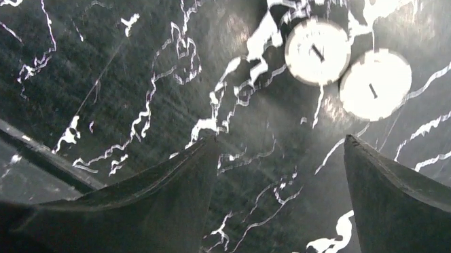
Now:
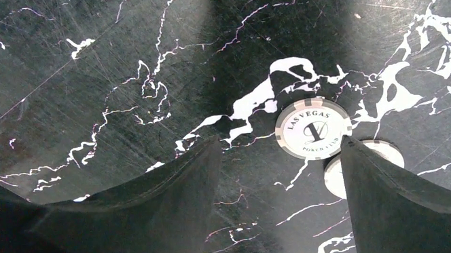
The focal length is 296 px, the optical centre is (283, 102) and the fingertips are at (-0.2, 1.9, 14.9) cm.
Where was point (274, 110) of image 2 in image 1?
[280, 42]
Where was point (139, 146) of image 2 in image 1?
[182, 107]
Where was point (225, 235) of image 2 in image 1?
[270, 195]
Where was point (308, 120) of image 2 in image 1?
[309, 42]
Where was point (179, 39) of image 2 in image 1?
out of view
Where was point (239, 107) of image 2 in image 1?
[252, 47]
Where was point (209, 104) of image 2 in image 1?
[229, 50]
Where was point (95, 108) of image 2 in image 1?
[146, 77]
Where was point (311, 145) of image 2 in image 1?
[319, 67]
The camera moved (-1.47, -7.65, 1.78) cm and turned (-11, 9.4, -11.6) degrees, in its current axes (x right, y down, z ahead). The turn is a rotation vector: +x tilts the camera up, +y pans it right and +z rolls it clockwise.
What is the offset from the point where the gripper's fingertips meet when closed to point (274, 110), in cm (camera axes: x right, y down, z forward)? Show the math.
Same point in image 1: (280, 42)
Lens distortion: small
Corrected for the turn = (280, 42) rotated by (11, -9.4, 11.6) degrees = (249, -26)
Shift in y = -26 - 110 = -136 px
Pixels from centre = -26 - 102 = -128 px
Depth = (focal length * move down - pixels from centre * move ahead) / shift = (296 * (-7.65) - (-128) * 1.78) / (-136) = (-2264.4 - (-227.84)) / (-136) = -2036.56 / (-136) = 15.0 cm
Right of the camera = (x - centre x) * depth / focal length = (274 - 283) * 15.0 / 296 = -0.5 cm
Down from the camera = (y - centre y) * depth / focal length = (110 - 102) * 15.0 / 296 = 0.4 cm
Offset = (right, down, depth) - fingertips = (-0.5, 0.4, 15.0) - (-0.2, 1.9, 14.9) = (-0.3, -1.5, 0.1) cm
Is that point where the fingertips would close? maybe
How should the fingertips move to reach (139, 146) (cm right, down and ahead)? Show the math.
Same point in image 1: (182, 107)
Lens distortion: small
Corrected for the turn = (182, 107) rotated by (11, -9.4, 11.6) degrees = (128, 20)
Shift in y = 20 - 146 = -126 px
Pixels from centre = 20 - 102 = -82 px
Depth = (focal length * move down - pixels from centre * move ahead) / shift = (296 * (-7.65) - (-82) * 1.78) / (-126) = (-2264.4 - (-145.96)) / (-126) = -2118.44 / (-126) = 16.8 cm
Right of the camera = (x - centre x) * depth / focal length = (139 - 283) * 16.8 / 296 = -8.2 cm
Down from the camera = (y - centre y) * depth / focal length = (146 - 102) * 16.8 / 296 = 2.5 cm
Offset = (right, down, depth) - fingertips = (-8.2, 2.5, 16.8) - (-0.2, 1.9, 14.9) = (-8.0, 0.6, 1.9) cm
Is that point where the fingertips would close? no
